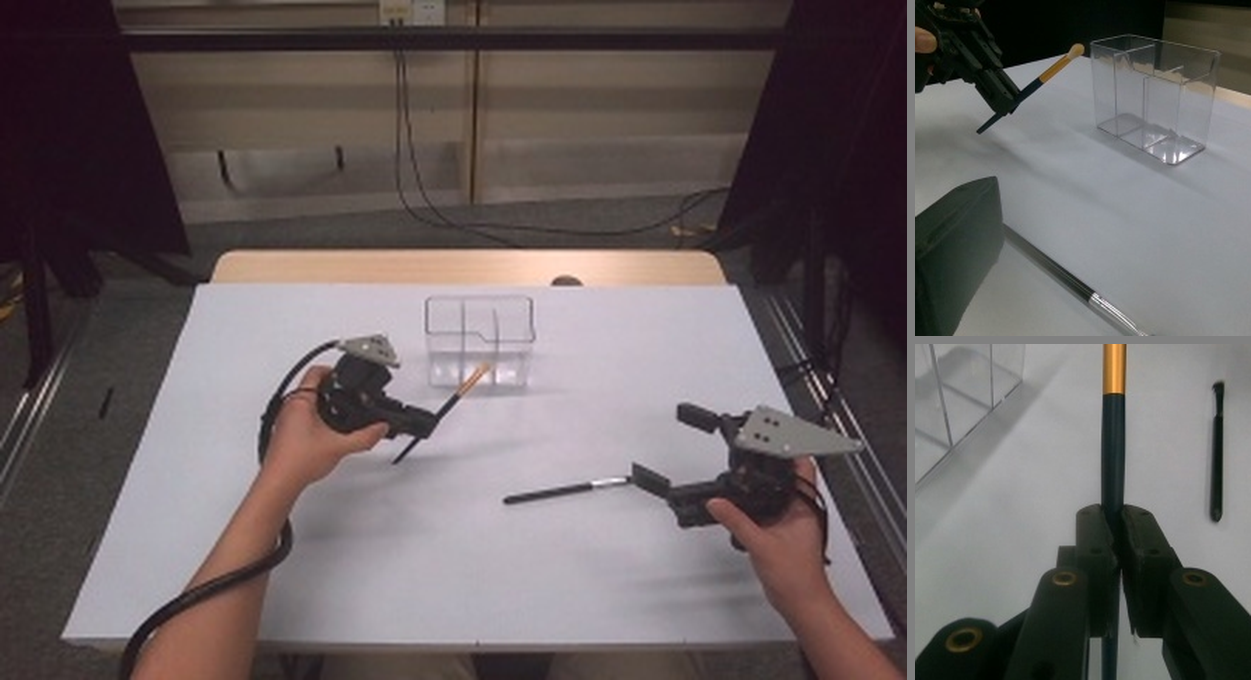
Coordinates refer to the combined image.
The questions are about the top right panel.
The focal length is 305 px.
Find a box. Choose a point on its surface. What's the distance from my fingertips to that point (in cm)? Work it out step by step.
Where the fingertips would meet: pixel (1141, 185), depth: about 11.2 cm
Box: pixel (1156, 95), depth: about 27.6 cm
Forward = object depth - fingertip depth = 27.6 - 11.2 = 16.4 cm
Right of the fingertips: about 2.7 cm
Down from the fingertips: about -7.1 cm
Total distance = sqrt(forward^2 + right^2 + down^2) = sqrt(16.4^2 + 2.7^2 + (-7.1)^2) = 18.1 cm
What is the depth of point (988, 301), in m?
0.184
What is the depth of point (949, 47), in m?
0.264
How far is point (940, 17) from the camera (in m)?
0.269
